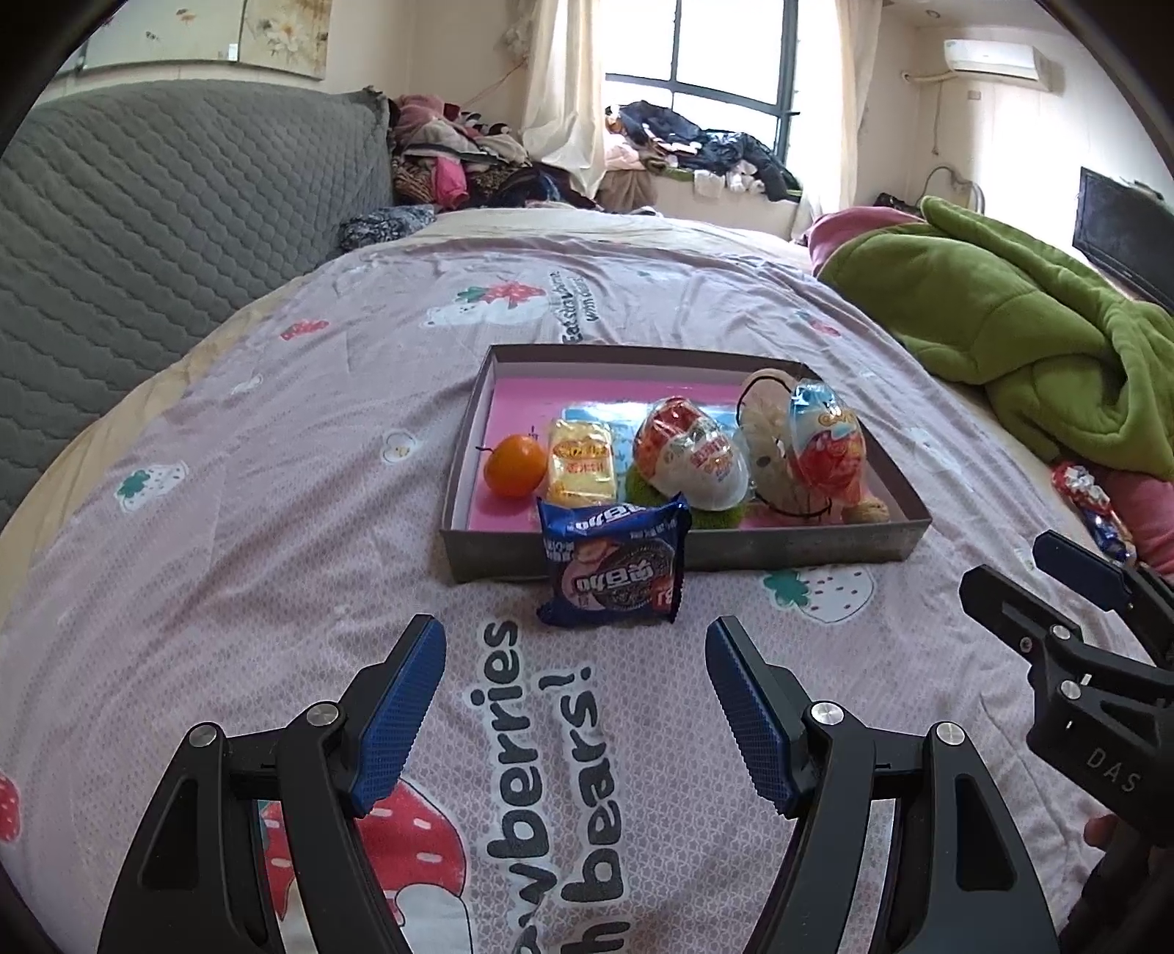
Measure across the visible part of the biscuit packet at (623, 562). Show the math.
Actual span ≈ 6.0 cm
Edges: (546, 565), (684, 560)
Span in the image = √((684 - 546)² + (565 - 560)²) = 138 px
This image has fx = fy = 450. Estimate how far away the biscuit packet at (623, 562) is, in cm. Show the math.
Distance from the camera = focal length · actual span / span in the image = 450 · 6.0 / 138 = 19.6 cm
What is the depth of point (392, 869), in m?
0.112
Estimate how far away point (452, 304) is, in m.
0.511
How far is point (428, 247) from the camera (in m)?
0.752
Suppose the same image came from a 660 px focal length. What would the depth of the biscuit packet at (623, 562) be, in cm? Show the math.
Distance from the camera = focal length · actual span / span in the image = 660 · 6.0 / 138 = 28.7 cm
